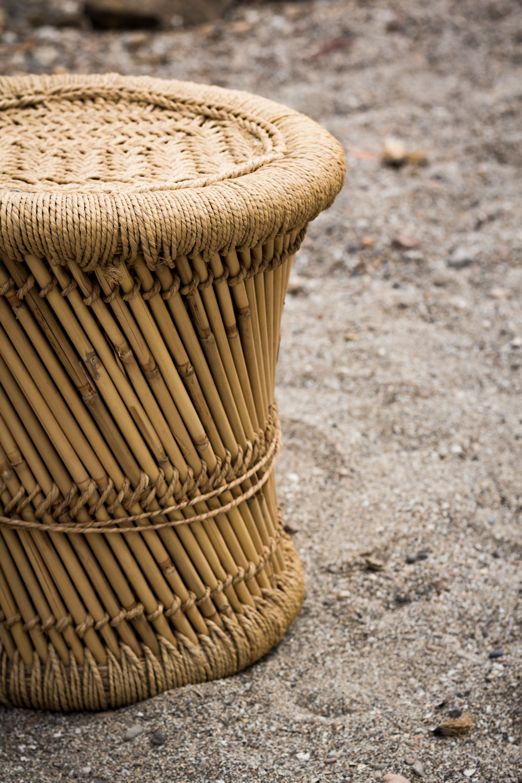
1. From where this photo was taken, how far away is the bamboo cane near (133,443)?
Around 0.830 meters.
